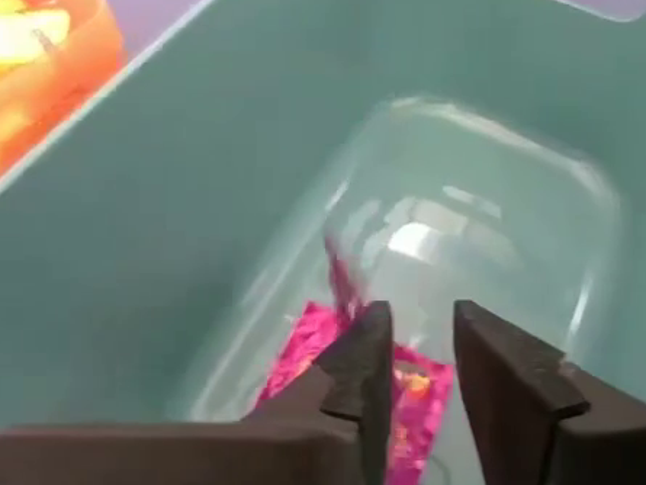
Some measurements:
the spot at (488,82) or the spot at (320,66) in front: spot at (320,66)
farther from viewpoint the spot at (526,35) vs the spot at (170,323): spot at (526,35)
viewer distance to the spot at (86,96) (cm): 24
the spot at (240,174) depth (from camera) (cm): 19
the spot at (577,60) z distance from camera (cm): 21
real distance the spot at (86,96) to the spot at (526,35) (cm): 22
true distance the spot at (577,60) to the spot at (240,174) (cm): 17
